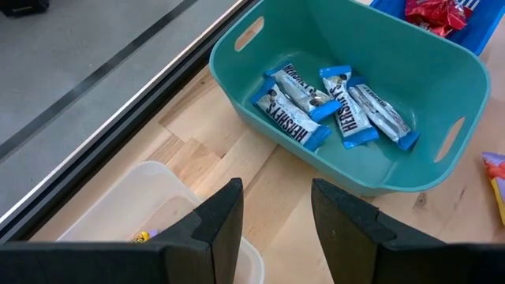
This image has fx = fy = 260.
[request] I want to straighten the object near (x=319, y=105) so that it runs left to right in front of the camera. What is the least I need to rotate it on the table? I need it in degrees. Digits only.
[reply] 53
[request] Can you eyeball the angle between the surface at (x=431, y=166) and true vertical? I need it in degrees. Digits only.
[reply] 10
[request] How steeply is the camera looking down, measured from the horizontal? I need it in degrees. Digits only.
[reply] 65
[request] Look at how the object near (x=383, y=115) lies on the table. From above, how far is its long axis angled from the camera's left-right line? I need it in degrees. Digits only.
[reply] 56
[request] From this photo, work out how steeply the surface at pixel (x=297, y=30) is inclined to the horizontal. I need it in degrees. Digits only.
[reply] 79
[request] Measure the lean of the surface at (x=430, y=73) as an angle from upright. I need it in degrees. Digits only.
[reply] 9
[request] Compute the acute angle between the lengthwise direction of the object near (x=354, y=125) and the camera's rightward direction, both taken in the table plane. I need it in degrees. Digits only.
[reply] 77
